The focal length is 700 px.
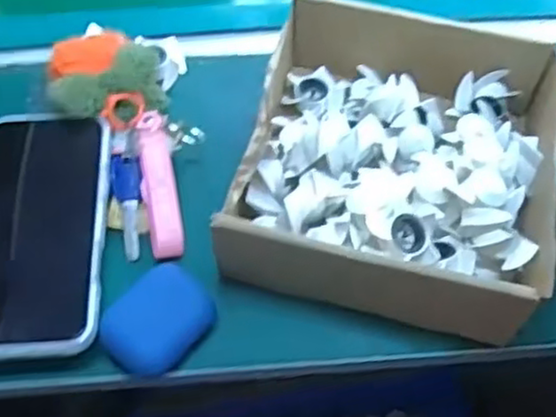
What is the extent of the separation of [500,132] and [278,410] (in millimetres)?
703

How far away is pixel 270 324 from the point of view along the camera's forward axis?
0.44m

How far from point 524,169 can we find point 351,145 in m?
0.11

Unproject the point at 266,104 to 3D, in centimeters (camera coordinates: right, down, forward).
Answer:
(-0.7, -6.8, 45.7)

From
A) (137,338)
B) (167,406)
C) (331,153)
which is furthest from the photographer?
(167,406)

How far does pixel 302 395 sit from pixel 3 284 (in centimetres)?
68.2

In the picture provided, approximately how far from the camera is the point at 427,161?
1.459ft

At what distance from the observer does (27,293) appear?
0.49 meters

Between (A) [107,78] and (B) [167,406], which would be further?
(B) [167,406]

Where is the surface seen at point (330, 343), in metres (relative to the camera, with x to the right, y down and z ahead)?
(0.033, 0.085, 0.444)

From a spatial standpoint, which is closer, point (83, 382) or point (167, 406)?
point (83, 382)

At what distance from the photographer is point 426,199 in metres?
0.42

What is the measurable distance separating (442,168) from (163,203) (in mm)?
180

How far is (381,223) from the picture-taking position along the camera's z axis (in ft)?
1.31

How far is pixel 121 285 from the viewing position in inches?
17.58

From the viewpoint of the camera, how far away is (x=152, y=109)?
488 millimetres

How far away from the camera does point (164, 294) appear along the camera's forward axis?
42.4 cm

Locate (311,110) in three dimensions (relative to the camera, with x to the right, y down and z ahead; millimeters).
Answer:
(24, -71, 502)

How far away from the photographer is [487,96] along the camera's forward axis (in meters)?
0.48

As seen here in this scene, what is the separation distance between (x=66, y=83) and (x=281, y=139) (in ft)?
0.49

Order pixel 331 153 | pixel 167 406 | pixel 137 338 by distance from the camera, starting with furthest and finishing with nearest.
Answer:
pixel 167 406, pixel 331 153, pixel 137 338

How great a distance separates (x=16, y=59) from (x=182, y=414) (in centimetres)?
64.9

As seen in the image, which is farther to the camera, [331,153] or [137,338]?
[331,153]
